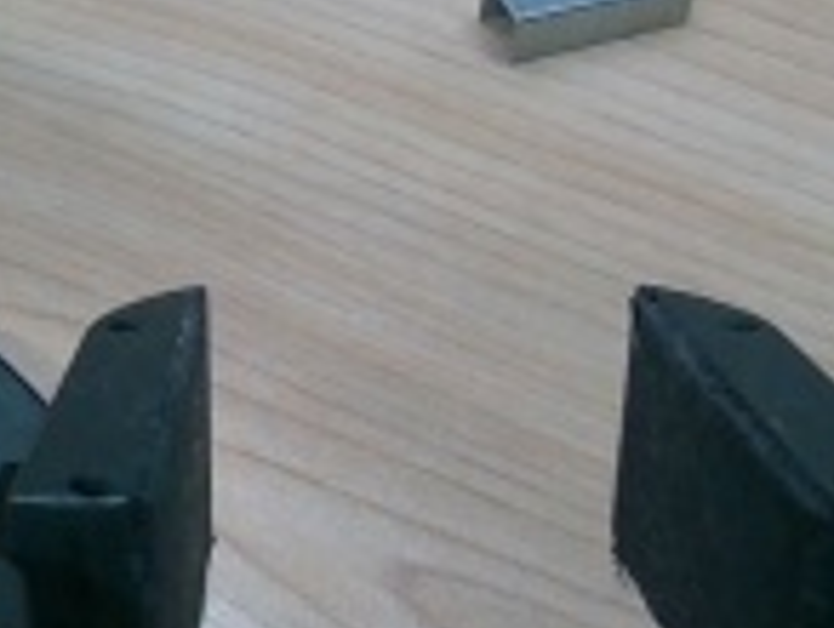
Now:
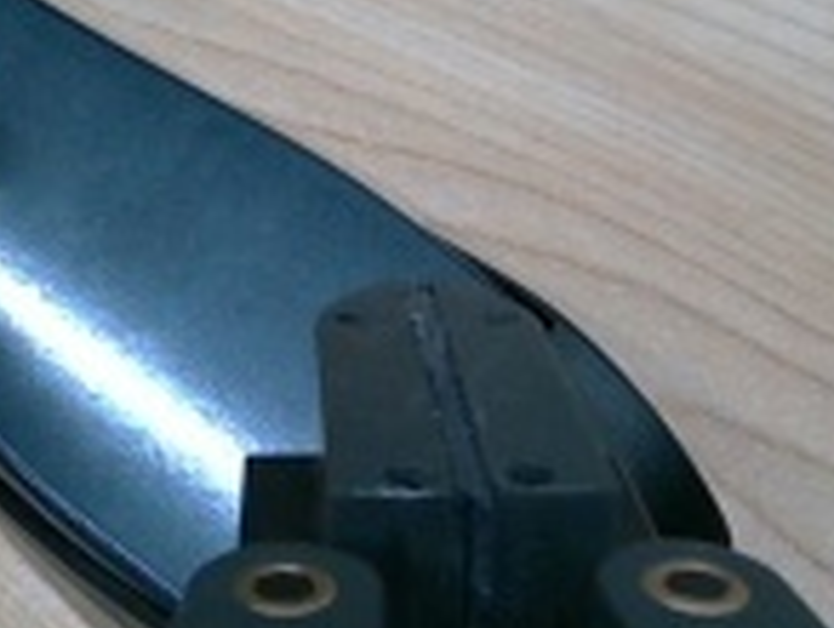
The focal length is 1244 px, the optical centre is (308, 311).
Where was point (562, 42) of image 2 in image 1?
[28, 146]
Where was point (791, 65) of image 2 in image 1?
[199, 151]
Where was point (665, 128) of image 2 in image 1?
[101, 204]
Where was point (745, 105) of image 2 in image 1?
[162, 182]
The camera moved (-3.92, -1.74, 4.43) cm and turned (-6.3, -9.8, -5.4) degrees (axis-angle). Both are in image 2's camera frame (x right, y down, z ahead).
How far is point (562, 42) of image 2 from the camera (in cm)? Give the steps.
Same point in image 1: (28, 146)
Lens distortion: small
With the camera's turn undone = (28, 146) rotated by (6.3, 9.8, 5.4) degrees = (265, -6)
Disparity in x = 265 − 562 = -297 px
Pixels from centre = 265 − 308 = -43 px
Depth = (focal length × move right − pixels from centre × move ahead) ÷ disparity = (1244 × (-3.92) − (-43) × 4.43) ÷ (-297) = (-4876.48 − (-190.49)) ÷ (-297) = -4685.99 ÷ (-297) = 15.8 cm
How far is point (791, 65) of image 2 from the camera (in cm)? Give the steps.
Same point in image 1: (199, 151)
Lens distortion: small
With the camera's turn undone = (199, 151) rotated by (6.3, 9.8, 5.4) degrees = (435, 9)
Disparity in x = 435 − 791 = -356 px
Pixels from centre = 435 − 308 = 127 px
Depth = (focal length × move right − pixels from centre × move ahead) ÷ disparity = (1244 × (-3.92) − 127 × 4.43) ÷ (-356) = (-4876.48 − 562.61) ÷ (-356) = -5439.09 ÷ (-356) = 15.3 cm
